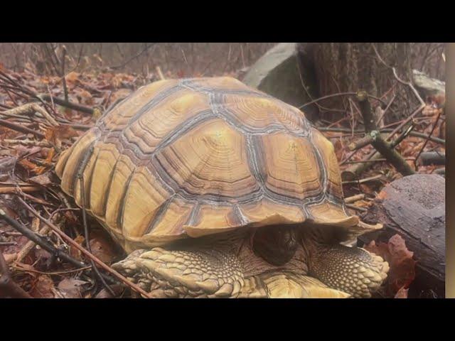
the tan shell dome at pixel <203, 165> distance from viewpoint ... 0.794 m
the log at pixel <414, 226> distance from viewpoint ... 0.835 m
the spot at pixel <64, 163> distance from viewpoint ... 0.963 m
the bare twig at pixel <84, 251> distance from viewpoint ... 0.738 m
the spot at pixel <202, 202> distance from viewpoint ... 0.769 m
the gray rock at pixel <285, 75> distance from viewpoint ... 1.602 m
